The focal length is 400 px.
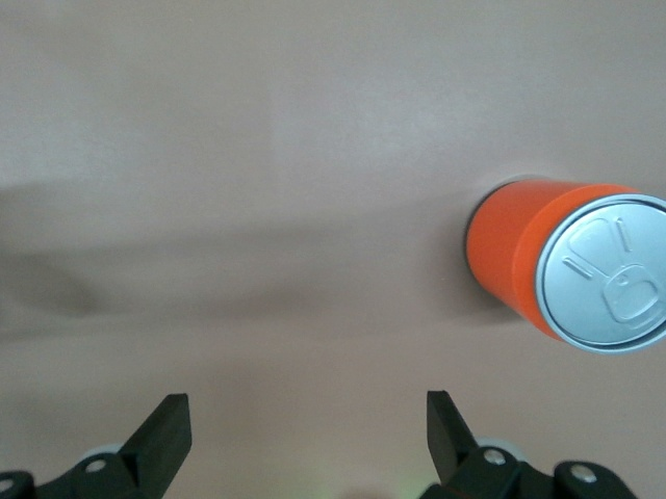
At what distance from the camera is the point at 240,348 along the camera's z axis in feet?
2.085

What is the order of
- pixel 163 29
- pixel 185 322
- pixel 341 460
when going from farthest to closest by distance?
pixel 341 460 → pixel 185 322 → pixel 163 29

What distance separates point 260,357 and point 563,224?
18.28 inches

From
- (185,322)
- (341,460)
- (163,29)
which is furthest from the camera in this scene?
(341,460)

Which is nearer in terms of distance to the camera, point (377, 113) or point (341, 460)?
point (377, 113)

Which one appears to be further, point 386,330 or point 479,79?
point 386,330

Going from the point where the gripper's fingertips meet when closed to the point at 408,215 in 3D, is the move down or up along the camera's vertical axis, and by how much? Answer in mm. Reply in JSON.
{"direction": "up", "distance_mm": 112}

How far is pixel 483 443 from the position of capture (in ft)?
2.155

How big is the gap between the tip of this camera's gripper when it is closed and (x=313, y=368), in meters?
0.494

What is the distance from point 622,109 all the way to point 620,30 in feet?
0.335

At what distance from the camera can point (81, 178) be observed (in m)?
0.587

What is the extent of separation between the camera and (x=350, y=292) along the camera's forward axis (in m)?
0.615

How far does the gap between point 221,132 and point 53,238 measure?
1.005 feet

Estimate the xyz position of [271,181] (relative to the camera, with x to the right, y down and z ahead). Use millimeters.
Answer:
(-93, -101, 584)

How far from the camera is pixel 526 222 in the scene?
1.424 feet

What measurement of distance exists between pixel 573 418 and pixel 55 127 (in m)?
0.914

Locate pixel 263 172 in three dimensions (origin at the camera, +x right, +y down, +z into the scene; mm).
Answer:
(-104, -114, 581)

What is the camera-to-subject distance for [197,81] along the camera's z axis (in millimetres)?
558

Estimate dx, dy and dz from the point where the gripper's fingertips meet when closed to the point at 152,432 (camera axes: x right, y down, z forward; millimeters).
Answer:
(-45, -5, -43)

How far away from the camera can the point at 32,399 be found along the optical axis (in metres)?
0.660

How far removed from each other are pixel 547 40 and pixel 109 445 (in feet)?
3.023

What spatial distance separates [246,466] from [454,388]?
37.4cm

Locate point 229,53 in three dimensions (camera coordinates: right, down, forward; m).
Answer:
(-0.146, -0.272, 0.550)

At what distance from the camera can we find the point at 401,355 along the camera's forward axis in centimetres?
63.3

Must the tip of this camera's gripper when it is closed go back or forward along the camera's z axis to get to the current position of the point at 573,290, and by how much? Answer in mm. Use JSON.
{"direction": "forward", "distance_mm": 237}

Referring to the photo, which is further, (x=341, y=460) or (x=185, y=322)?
(x=341, y=460)

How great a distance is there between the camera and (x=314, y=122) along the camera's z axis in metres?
0.567
